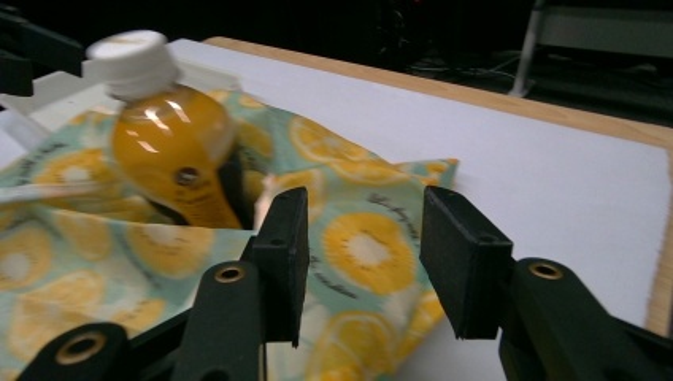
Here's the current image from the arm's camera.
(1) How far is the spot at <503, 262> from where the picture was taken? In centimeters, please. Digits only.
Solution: 7.1
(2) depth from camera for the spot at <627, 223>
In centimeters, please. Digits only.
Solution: 24.8
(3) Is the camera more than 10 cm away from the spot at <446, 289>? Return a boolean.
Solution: False
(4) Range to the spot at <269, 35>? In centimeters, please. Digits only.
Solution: 160.2
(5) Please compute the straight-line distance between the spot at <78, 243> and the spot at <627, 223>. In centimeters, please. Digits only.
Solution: 36.1
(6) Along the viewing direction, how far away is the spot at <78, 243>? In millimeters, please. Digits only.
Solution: 193
